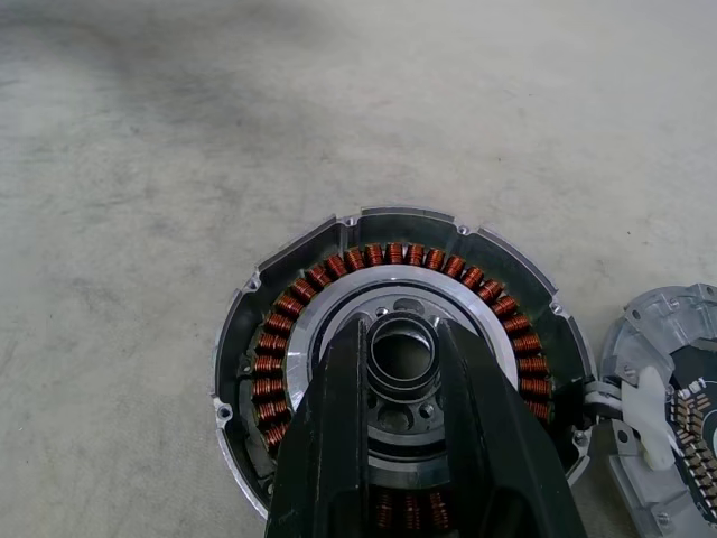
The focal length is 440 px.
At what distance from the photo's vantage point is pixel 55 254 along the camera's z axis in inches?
5.54

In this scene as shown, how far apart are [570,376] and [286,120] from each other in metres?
0.138

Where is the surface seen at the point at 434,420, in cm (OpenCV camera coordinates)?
(1.8, 3.4, 9.9)

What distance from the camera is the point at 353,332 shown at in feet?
0.308

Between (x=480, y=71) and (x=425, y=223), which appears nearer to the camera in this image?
(x=425, y=223)

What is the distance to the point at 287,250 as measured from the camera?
0.379 feet

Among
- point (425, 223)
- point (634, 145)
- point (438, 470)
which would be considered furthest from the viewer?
point (634, 145)

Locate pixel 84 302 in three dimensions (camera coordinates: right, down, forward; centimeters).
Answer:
(-8.0, 1.0, 13.2)

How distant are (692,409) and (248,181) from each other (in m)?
0.149

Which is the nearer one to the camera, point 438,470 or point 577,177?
point 438,470

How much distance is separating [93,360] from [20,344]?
0.88 inches

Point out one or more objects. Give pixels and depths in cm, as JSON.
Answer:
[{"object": "motor housing", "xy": [281, 337], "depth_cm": 10.7}]

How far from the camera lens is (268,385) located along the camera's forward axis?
104mm

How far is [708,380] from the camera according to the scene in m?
0.113

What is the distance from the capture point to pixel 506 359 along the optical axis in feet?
0.338

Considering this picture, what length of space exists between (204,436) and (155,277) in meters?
0.052

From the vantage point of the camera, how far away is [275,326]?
0.108 m

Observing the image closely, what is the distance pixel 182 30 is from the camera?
211mm
